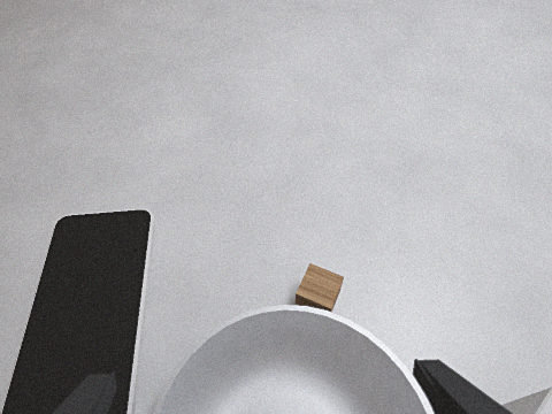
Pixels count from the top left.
Please verify whether the lens is less than 10 cm from the spot at <543, 314>. Write 1 for yes and 0 for no.
=> 0
depth check: the spot at <138, 171> vs the block at <319, 289>, which is farther
Reply in plain English.
=> Looks like the spot at <138, 171>.
closest to cam between the spot at <492, 185> and the phone at <86, 312>? Reply in plain English.
=> The phone at <86, 312> is nearer.
